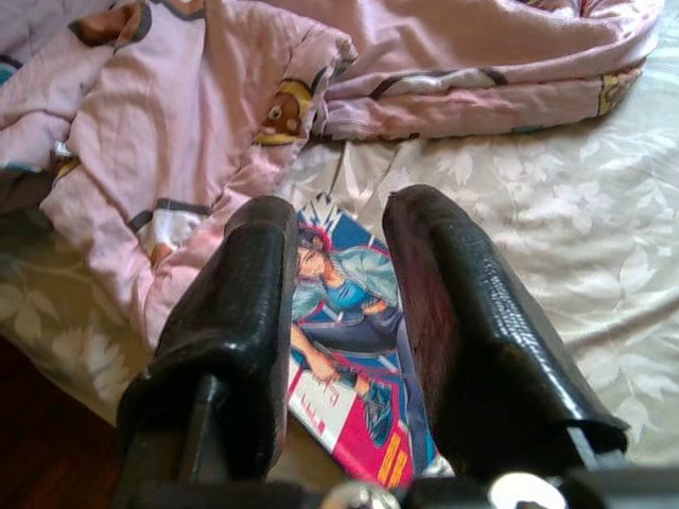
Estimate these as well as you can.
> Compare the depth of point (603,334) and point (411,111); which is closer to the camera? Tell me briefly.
I'd say point (603,334).
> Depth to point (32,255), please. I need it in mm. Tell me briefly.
379mm or so.
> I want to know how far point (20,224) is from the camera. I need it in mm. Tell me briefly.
It's roughly 385mm from the lens.
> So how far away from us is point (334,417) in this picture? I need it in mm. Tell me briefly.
Looks like 292mm.
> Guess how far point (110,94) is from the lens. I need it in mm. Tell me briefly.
It's roughly 377mm from the lens.
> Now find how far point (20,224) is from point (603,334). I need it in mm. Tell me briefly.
Somewhere around 509mm.
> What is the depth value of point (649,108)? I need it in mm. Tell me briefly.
Point (649,108) sits about 467mm away.
